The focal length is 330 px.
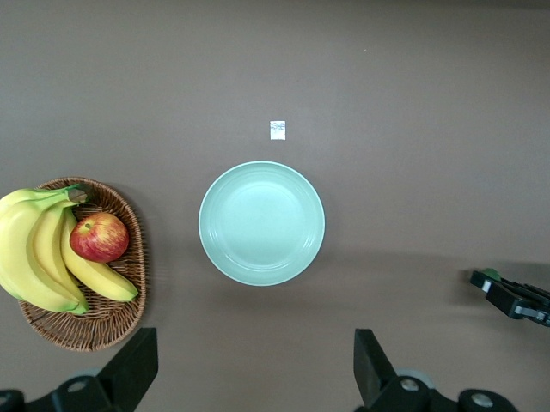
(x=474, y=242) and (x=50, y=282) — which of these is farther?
(x=474, y=242)

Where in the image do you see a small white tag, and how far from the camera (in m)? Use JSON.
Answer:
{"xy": [278, 130], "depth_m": 0.535}

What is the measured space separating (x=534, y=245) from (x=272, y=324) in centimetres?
45.7

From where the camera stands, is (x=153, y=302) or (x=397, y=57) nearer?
(x=397, y=57)

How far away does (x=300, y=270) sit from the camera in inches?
20.84

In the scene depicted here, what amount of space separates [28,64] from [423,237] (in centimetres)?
69.9

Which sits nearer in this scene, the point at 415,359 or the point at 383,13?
the point at 383,13

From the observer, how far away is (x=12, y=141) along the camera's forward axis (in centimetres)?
54.1

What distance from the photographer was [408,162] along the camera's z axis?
538 millimetres

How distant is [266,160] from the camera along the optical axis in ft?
1.77

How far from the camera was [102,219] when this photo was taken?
494mm

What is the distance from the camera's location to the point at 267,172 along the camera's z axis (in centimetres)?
53.2

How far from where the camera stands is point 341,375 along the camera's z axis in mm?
570

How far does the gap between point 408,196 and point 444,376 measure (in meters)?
0.32

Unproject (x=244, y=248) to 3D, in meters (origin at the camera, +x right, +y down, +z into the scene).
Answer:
(-0.054, 0.063, 0.545)

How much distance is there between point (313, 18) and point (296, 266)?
393mm

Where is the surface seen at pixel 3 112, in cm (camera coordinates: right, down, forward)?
(-44.5, -15.9, 53.7)

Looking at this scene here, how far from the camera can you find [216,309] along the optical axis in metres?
0.56
